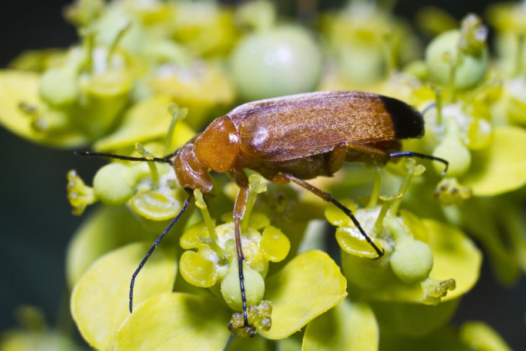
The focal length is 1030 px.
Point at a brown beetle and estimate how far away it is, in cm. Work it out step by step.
Position in the image: (292, 147)
Endpoints: (80, 153), (415, 112)
Apparent span = √((415 − 80)² + (153 − 112)²) = 337 px
Real span ≈ 1.3 cm
Distance = focal length × real span / apparent span = 1030 × 1.3 / 337 = 4.0 cm
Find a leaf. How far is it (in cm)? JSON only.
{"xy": [444, 268], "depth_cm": 4.1}
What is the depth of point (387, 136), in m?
0.041
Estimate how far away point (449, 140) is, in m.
0.042
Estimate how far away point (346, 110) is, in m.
0.041
